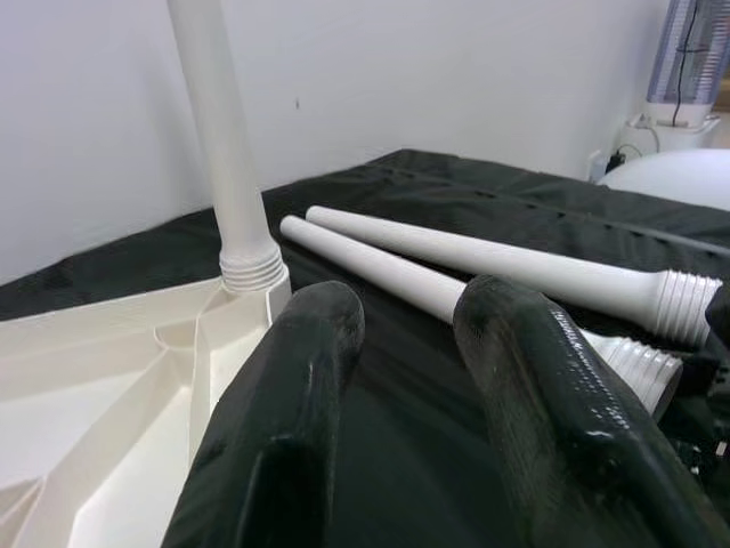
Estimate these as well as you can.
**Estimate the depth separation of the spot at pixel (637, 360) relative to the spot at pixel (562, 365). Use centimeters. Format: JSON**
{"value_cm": 17.2}

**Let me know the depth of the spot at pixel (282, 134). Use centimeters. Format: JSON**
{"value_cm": 58.8}

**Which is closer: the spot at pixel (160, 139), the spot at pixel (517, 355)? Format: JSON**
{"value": "spot at pixel (517, 355)"}

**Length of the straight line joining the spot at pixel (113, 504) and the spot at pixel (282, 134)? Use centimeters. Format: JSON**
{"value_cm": 45.7}

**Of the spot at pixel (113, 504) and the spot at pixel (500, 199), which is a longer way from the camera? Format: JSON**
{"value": "spot at pixel (500, 199)"}

